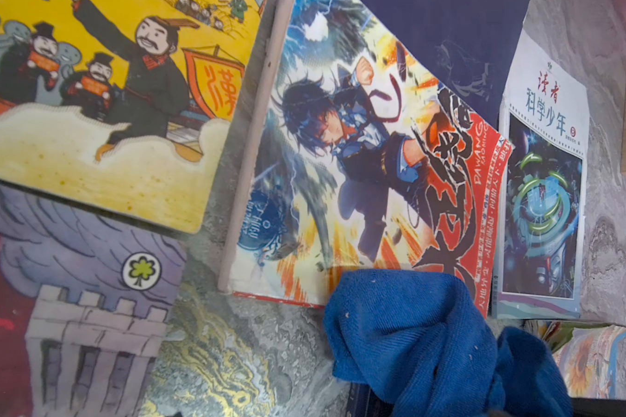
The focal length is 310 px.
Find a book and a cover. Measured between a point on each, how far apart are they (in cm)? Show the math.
Book: at (374, 159), depth ~ 17.8 cm
Cover: at (544, 117), depth ~ 33.0 cm
Offset in the image plane ~ 21.6 cm
Depth offset = 33.0 - 17.8 = 15.2 cm
Straight-line distance = sqrt(offset in the image plane**2 + depth offset**2) = sqrt(21.6**2 + 15.2**2) = 26.4 cm
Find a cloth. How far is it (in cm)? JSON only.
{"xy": [414, 343], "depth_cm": 17.6}
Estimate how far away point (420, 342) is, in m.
0.176
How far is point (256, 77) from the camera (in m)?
0.158
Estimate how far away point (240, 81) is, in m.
0.140
